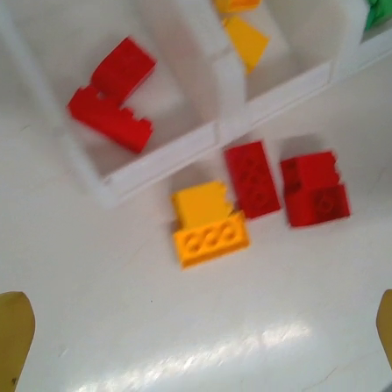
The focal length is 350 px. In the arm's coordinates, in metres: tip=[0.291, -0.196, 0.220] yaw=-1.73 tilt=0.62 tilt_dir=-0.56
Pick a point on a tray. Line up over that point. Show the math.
Tray: at (154, 159)
Spot straight below the gripper: (138, 251)
Gap right in the picture ≈ 0.008 m
Gap up in the picture ≈ 0.071 m
Picture right, in the arm's axes = (cos(yaw), sin(yaw)) = (cos(-1.73), sin(-1.73)) = (-0.159, -0.987)
Picture up, in the arm's axes = (-sin(yaw), cos(yaw)) = (0.987, -0.159)
Move = gap right × picture right + gap up × picture up = 0.008 × (-0.159, -0.987) + 0.071 × (0.987, -0.159) = (0.069, -0.019) m
New position = tip + move = (0.291, -0.196) + (0.069, -0.019) = (0.360, -0.215) m
Distance to move = √(0.069² + (-0.019)²) = 0.072 m
Already lined up (within 0.02 m)? 0.072 ≥ 0.02, so no
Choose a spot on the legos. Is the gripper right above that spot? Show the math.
Legos: at (252, 179)
Spot straight below the gripper: (138, 251)
Gap right in the picture ≈ 0.095 m
Gap up in the picture ≈ 0.061 m
Picture right, in the arm's axes = (cos(yaw), sin(yaw)) = (cos(-1.73), sin(-1.73)) = (-0.159, -0.987)
Picture up, in the arm's axes = (-sin(yaw), cos(yaw)) = (0.987, -0.159)
Move = gap right × picture right + gap up × picture up = 0.095 × (-0.159, -0.987) + 0.061 × (0.987, -0.159) = (0.045, -0.103) m
New position = tip + move = (0.291, -0.196) + (0.045, -0.103) = (0.336, -0.299) m
Distance to move = √(0.045² + (-0.103)²) = 0.112 m
Lined up (within 0.02 m)? 0.112 ≥ 0.02, so no
